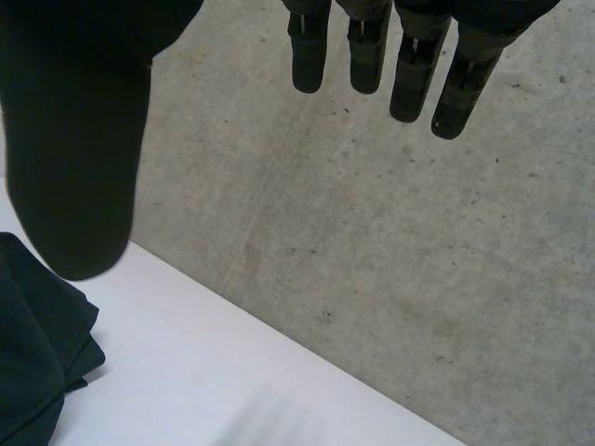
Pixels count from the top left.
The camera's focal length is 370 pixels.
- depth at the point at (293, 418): 19 inches
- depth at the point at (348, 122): 26 inches
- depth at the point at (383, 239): 26 inches
